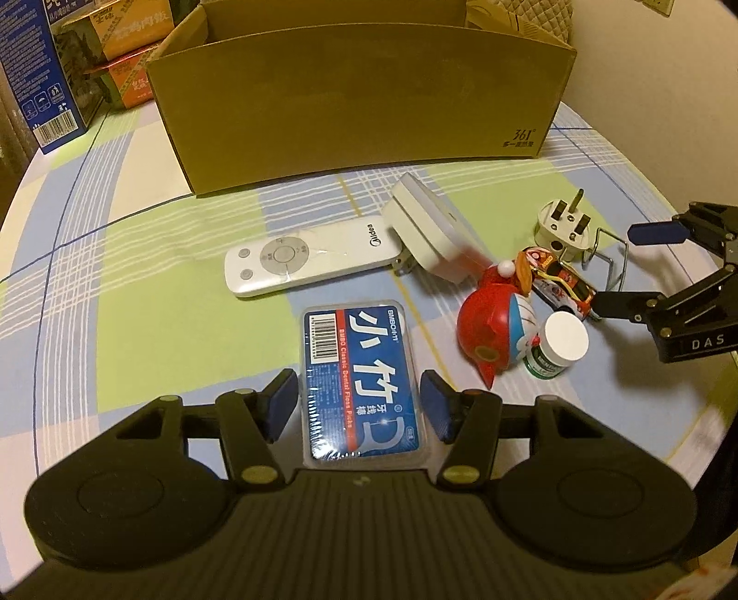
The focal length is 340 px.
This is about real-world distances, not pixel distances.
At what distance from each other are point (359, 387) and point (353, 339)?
2.5 centimetres

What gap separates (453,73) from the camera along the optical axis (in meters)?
0.210

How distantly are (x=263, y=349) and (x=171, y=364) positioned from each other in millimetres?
61

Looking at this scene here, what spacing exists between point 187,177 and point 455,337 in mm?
232

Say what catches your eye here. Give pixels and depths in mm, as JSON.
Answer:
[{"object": "white square plug-in night light", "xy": [427, 233], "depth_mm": 177}, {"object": "white oval-ended remote control", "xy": [311, 256], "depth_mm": 214}, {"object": "red-and-blue cartoon cat figurine", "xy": [493, 323], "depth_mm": 159}, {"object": "open brown cardboard box", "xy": [359, 109], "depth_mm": 226}, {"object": "small white-capped green bottle", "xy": [556, 345], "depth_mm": 163}]

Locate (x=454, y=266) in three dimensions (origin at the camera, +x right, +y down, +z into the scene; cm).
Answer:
(5.1, -1.4, 18.3)

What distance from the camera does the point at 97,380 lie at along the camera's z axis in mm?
175

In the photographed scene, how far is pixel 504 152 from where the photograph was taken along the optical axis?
29.3 centimetres

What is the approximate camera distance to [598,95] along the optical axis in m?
0.660

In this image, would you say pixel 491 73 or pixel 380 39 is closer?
pixel 380 39

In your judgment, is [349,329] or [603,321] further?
[603,321]

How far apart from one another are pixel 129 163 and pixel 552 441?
409mm

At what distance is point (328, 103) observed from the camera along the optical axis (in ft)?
0.710

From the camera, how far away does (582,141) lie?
339 millimetres

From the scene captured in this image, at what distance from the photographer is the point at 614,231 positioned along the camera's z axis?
25.6 centimetres

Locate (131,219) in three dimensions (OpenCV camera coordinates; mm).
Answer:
(-201, -64, 248)

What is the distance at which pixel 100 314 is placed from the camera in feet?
0.658

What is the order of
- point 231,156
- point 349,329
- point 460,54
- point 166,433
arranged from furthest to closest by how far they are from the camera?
point 231,156
point 460,54
point 349,329
point 166,433
